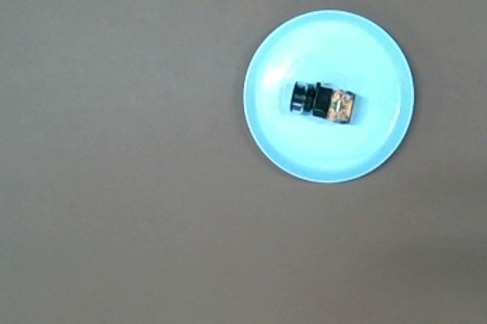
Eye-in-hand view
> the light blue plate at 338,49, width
About 0.186 metres
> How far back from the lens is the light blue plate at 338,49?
About 0.595 metres
